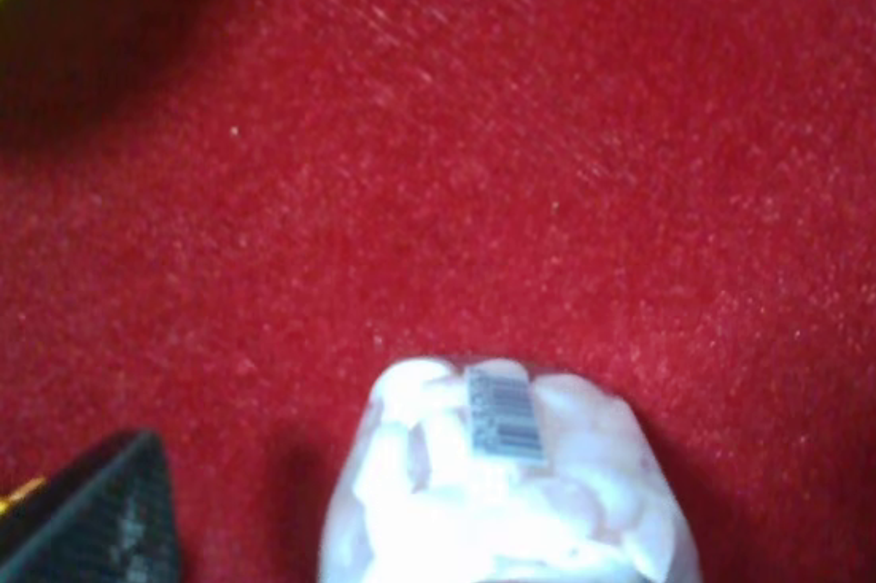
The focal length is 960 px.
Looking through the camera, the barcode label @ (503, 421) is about 12 cm away.
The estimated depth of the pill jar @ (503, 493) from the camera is 10 cm.
